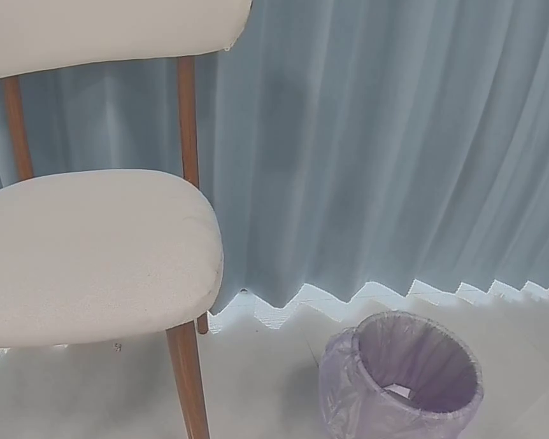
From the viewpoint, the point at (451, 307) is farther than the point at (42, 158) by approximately 42.5cm.
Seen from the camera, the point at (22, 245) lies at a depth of 30.2cm.
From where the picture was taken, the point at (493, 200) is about 92.3cm away.
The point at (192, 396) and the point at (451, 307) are 101.3cm apart.
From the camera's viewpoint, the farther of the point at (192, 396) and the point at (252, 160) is the point at (252, 160).
